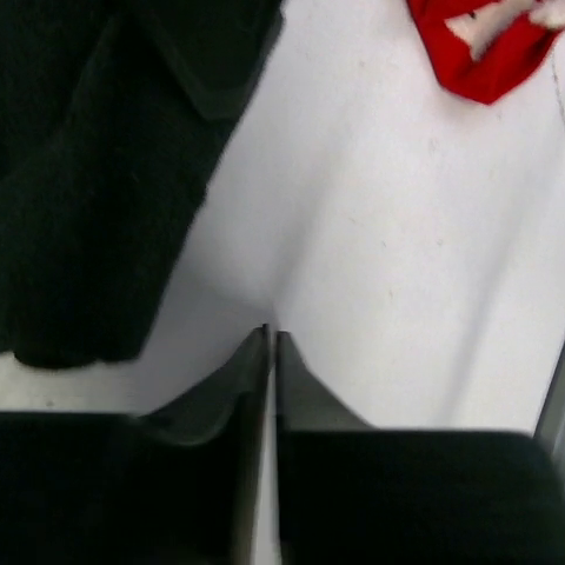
Q1. With x increasing rightward in the image, would sorting the list [the soft black fabric sock at column 67, row 155, the red sock at column 485, row 46] by descending x leave it unchanged?
[1] no
[2] yes
A1. [1]

Q2. If this image were a map with north pointing down, which of the red sock at column 485, row 46 or the soft black fabric sock at column 67, row 155 would lie further north?
[1] the red sock
[2] the soft black fabric sock
A2. [2]

Q3. If I tell a helper to swap the red sock at column 485, row 46 with the soft black fabric sock at column 67, row 155, in which direction would they carry the soft black fabric sock at column 67, row 155 across the image, right or left?
[1] right
[2] left
A3. [1]

Q4. If the camera may only move in a straight line, which of the red sock at column 485, row 46 or the soft black fabric sock at column 67, row 155 is the longer trip to bump?
[1] the red sock
[2] the soft black fabric sock
A4. [1]

